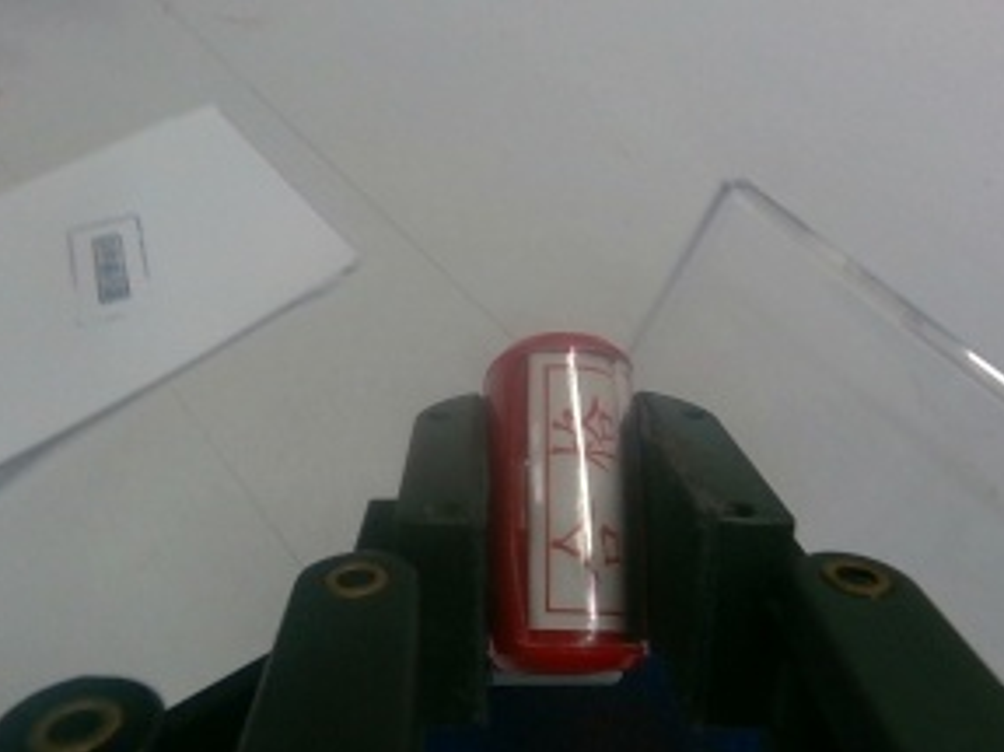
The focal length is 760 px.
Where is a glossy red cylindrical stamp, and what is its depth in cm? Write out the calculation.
Position in the image: (557, 386)
Endpoints: (554, 334), (568, 673)
Span in pixels = sqrt((568 - 554)**2 + (673 - 334)**2) = 339 px
True span ~ 4.3 cm
Distance = focal length * true span / span in pixels = 760 * 4.3 / 339 = 9.6 cm
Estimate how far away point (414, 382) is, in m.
0.23
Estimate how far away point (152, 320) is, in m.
0.24
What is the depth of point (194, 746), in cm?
6.4
